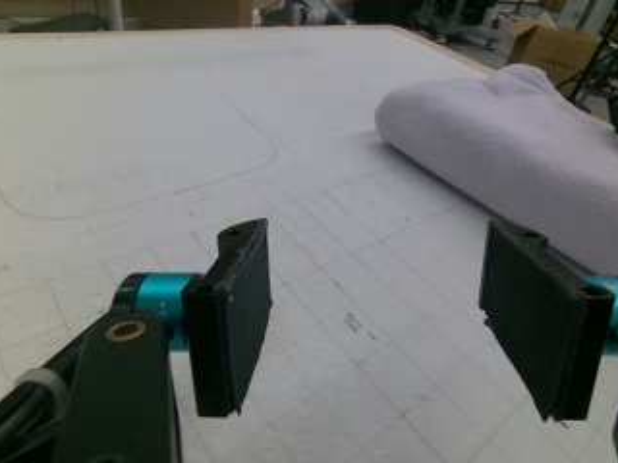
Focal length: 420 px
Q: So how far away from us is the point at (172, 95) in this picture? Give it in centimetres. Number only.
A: 30.5
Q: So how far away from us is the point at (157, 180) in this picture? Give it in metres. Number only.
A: 0.225
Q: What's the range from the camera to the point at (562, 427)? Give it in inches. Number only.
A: 5.9
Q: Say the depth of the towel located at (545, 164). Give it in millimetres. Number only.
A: 212
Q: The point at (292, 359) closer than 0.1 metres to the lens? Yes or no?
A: No
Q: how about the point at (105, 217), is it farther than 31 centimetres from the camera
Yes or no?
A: No
